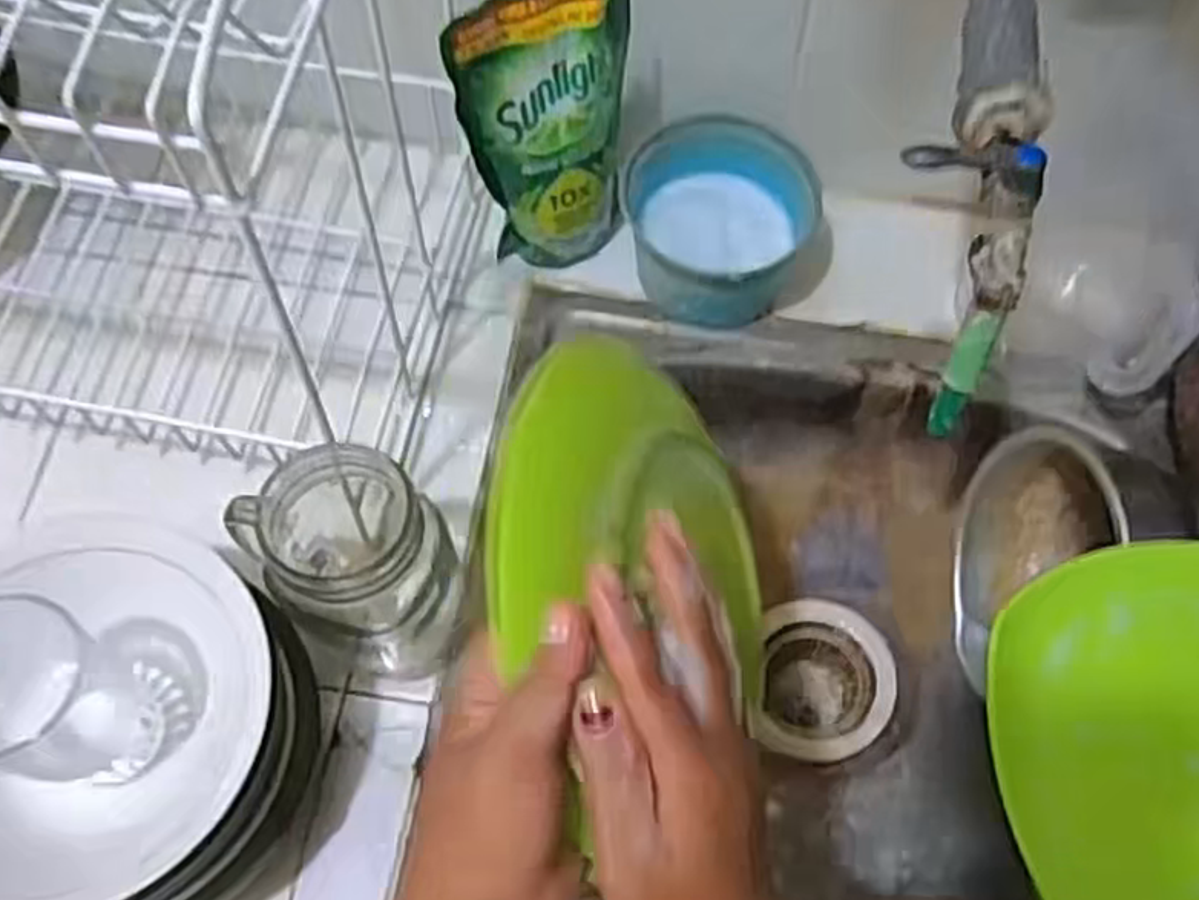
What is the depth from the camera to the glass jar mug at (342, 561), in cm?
50.6
